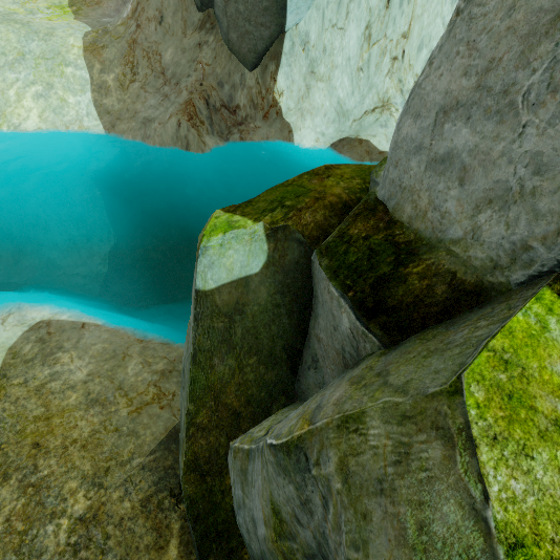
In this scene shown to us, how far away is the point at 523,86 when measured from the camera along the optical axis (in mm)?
2975

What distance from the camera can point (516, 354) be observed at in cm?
215

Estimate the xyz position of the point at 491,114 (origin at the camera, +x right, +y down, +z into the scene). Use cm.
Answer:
(200, -156, 328)

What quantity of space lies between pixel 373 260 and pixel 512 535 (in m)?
2.99

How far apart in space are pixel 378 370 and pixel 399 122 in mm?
3708

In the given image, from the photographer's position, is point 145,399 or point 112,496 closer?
point 112,496

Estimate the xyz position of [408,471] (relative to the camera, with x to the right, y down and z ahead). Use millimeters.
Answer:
(776, 1163, 2030)

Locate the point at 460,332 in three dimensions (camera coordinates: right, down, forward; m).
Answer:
(1.44, 0.43, 2.71)

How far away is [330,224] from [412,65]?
18720 mm

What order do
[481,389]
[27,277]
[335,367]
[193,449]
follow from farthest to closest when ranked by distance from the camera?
1. [27,277]
2. [193,449]
3. [335,367]
4. [481,389]

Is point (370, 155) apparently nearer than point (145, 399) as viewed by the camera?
No

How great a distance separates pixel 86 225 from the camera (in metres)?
18.4

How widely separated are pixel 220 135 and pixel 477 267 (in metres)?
18.4

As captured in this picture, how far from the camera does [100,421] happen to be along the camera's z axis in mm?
8197

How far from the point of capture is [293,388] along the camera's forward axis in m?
5.97

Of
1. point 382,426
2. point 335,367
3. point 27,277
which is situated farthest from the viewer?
point 27,277

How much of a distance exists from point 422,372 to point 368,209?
325 centimetres

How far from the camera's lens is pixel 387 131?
18.9 meters

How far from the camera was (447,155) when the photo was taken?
3899 millimetres

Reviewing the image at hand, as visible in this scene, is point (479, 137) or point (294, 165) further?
point (294, 165)

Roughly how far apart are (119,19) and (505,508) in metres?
27.2

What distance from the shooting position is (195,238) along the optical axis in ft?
64.8

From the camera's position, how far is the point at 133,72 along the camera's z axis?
1928 centimetres
